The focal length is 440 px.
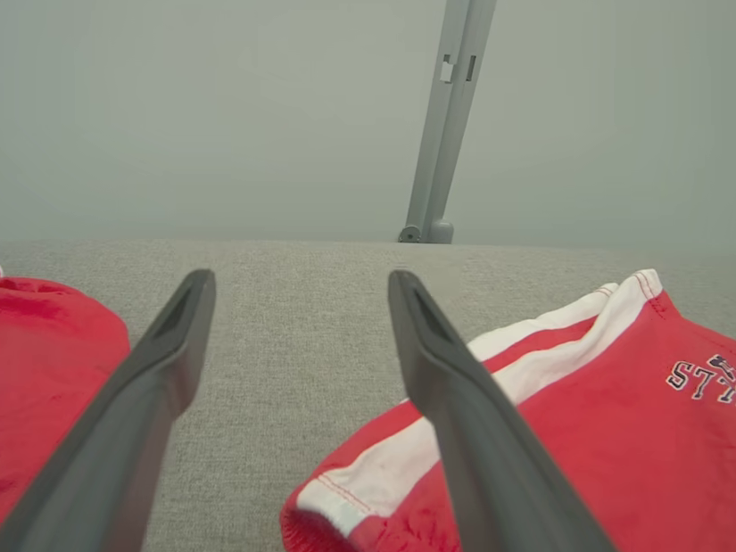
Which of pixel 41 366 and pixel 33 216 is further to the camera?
pixel 33 216

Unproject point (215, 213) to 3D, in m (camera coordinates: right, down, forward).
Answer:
(-0.242, -0.100, 0.666)

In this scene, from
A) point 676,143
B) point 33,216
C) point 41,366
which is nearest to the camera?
point 41,366

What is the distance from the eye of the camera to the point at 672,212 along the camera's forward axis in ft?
2.76

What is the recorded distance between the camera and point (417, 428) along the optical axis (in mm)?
191

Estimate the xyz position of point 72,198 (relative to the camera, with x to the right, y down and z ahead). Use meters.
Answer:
(-0.454, -0.120, 0.603)

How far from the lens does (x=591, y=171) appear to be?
2.518 ft

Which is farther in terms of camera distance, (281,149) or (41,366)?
(281,149)

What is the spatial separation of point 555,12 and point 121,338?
0.68m

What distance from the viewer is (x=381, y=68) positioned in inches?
23.73

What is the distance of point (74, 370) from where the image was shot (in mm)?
170

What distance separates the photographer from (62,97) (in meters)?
0.53

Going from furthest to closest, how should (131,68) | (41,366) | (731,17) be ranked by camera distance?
(731,17)
(131,68)
(41,366)

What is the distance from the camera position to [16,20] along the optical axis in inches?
18.37

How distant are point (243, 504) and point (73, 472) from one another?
0.492 feet

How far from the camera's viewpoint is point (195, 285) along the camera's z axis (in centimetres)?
9.1

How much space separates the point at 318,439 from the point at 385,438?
1.83 inches

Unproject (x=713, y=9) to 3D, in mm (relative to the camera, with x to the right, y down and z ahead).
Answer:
(477, -372, 659)

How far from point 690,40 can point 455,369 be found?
0.82 m

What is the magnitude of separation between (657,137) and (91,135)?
0.87 meters

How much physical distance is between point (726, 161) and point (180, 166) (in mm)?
884

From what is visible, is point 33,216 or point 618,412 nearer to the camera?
point 618,412

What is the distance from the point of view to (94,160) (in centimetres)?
58.0
